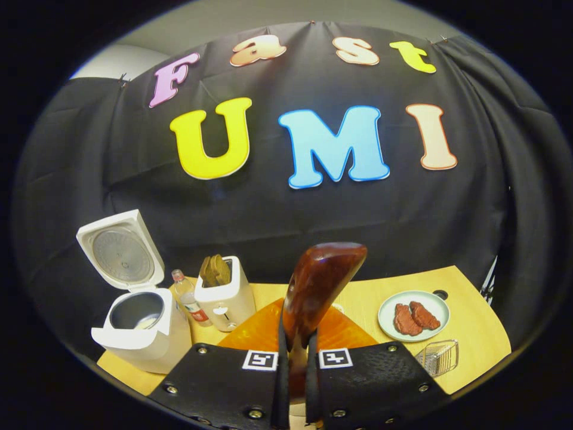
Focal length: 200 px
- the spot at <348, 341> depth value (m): 0.075
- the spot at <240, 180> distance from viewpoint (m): 0.631
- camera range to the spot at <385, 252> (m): 0.635
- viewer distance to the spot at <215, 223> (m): 0.675
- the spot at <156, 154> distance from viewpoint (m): 0.601
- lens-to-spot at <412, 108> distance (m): 0.497
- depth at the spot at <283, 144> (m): 0.592
